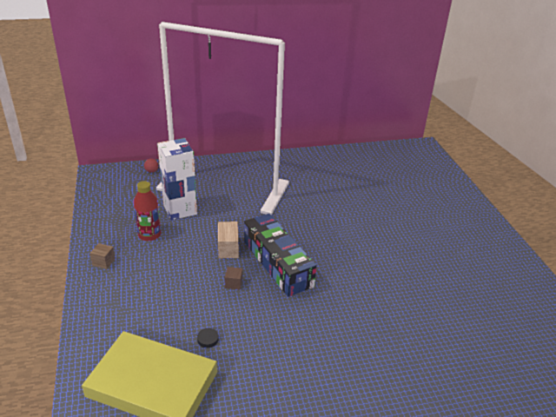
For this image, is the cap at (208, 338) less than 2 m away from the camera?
Yes
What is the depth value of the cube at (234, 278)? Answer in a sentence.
It's roughly 1.25 m from the lens.
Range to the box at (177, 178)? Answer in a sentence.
It's about 1.40 m away.
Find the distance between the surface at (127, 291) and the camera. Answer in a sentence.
I'd estimate 1.25 m.
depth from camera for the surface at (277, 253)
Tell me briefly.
1.27 m or so.
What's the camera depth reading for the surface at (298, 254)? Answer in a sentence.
The depth is 1.27 m.
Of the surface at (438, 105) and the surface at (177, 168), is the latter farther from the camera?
No
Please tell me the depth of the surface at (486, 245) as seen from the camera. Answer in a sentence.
The surface at (486, 245) sits about 1.43 m away.
